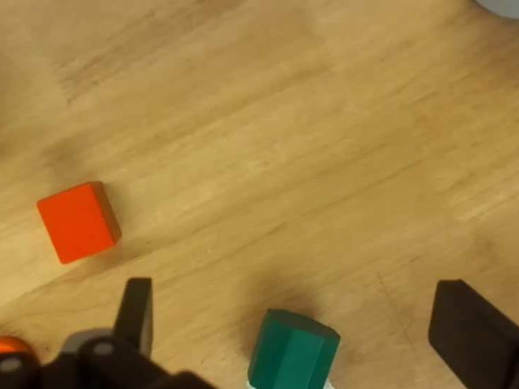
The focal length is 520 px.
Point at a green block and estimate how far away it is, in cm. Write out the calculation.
Location: (297, 343)
Endpoints: (255, 345), (329, 370)
Size in pixels = √((329 - 255)² + (370 - 345)²) = 78 px
Physical size ≈ 3.8 cm
Depth = focal length × physical size / size in pixels = 520 × 3.8 / 78 = 25.3 cm
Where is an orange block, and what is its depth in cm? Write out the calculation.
Location: (75, 211)
Endpoints: (67, 190), (92, 254)
Size in pixels = √((92 - 67)² + (254 - 190)²) = 69 px
Physical size ≈ 3.2 cm
Depth = focal length × physical size / size in pixels = 520 × 3.2 / 69 = 24.1 cm
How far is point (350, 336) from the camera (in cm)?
29.2
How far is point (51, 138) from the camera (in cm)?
27.3
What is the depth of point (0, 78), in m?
0.269
